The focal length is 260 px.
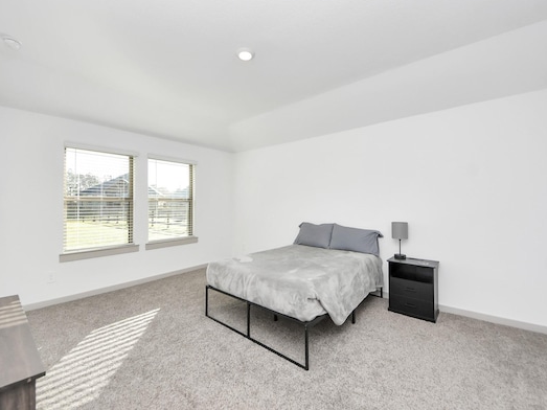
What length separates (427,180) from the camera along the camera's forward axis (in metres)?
3.38

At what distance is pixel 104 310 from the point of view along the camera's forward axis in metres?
3.15

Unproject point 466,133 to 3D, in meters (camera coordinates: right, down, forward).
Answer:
(2.28, -0.85, 3.12)

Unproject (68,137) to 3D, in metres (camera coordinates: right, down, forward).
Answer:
(-2.80, -0.92, 3.42)

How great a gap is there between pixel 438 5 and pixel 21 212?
4.73 metres

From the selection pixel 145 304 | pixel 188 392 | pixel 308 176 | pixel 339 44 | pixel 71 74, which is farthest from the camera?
pixel 308 176

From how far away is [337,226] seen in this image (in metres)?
4.04

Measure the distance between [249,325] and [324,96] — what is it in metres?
2.96

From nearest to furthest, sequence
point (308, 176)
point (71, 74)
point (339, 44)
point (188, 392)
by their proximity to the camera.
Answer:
point (188, 392), point (339, 44), point (71, 74), point (308, 176)

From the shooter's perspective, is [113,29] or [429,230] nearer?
[113,29]

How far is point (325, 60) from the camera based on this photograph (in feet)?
8.56

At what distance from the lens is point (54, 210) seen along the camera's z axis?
333 centimetres

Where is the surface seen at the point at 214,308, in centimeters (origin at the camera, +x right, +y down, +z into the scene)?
(-74, 129, 327)

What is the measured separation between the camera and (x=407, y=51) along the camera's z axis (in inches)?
98.9

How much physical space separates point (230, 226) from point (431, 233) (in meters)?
3.85

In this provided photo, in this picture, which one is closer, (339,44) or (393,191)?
(339,44)

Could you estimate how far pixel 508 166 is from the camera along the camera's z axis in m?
2.90

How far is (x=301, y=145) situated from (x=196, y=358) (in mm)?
3587

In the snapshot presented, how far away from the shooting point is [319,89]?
330cm

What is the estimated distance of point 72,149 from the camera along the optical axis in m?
3.51

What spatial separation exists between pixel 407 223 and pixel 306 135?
213 centimetres

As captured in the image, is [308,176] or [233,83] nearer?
[233,83]

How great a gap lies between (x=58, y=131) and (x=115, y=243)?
69.3 inches
